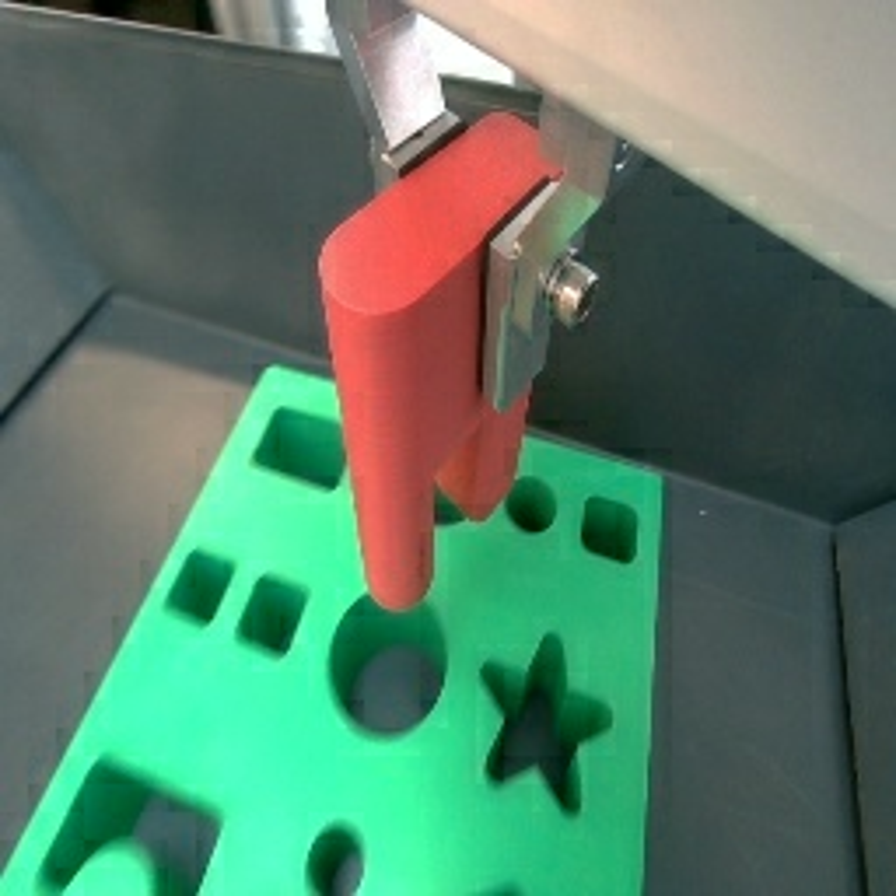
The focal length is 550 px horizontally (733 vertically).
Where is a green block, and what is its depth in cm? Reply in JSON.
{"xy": [243, 701], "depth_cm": 23.3}
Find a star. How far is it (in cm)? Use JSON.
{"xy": [547, 722], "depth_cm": 26.9}
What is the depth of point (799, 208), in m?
0.07
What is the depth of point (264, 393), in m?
0.32
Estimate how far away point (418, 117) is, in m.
0.12
